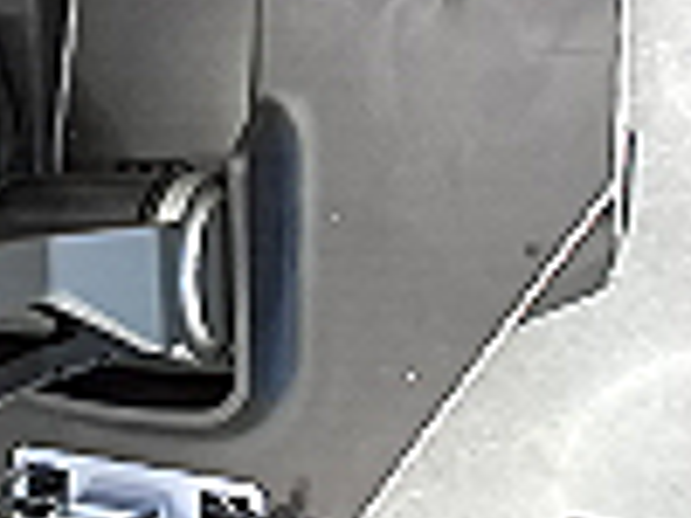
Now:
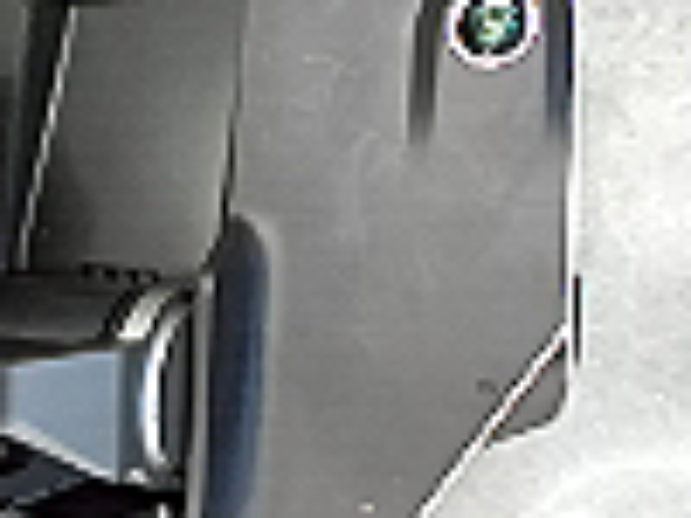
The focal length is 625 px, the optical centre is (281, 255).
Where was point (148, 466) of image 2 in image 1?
[192, 343]
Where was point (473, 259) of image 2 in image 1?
[514, 118]
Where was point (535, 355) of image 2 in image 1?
[583, 214]
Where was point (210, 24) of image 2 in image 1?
out of view
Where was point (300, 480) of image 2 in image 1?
[344, 352]
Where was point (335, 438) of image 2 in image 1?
[376, 310]
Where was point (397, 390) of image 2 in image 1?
[438, 259]
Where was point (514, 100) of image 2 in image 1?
out of view
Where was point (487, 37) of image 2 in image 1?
out of view
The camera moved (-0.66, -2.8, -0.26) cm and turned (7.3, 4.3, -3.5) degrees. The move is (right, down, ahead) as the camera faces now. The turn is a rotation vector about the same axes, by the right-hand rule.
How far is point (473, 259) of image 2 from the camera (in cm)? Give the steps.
Match in image 1: (514, 118)
Lens distortion: small
With the camera's turn undone = (514, 118) rotated by (-7.3, -4.3, 3.5) degrees = (463, 214)
Shift in y = 214 − 259 = -45 px
Pixels from centre = 214 − 255 = -41 px
Depth = (focal length × move down − pixels from centre × move ahead) / shift = (625 × (-2.8) − (-41) × (-0.26)) / (-45) = (-1750 − 10.66) / (-45) = -1760.66 / (-45) = 39.1 cm
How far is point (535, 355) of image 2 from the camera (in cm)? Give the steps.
Match in image 1: (583, 214)
Lens distortion: small
With the camera's turn undone = (583, 214) rotated by (-7.3, -4.3, 3.5) degrees = (527, 310)
Shift in y = 310 − 355 = -45 px
Pixels from centre = 310 − 255 = 55 px
Depth = (focal length × move down − pixels from centre × move ahead) / shift = (625 × (-2.8) − 55 × (-0.26)) / (-45) = (-1750 − (-14.3)) / (-45) = -1735.7 / (-45) = 38.6 cm
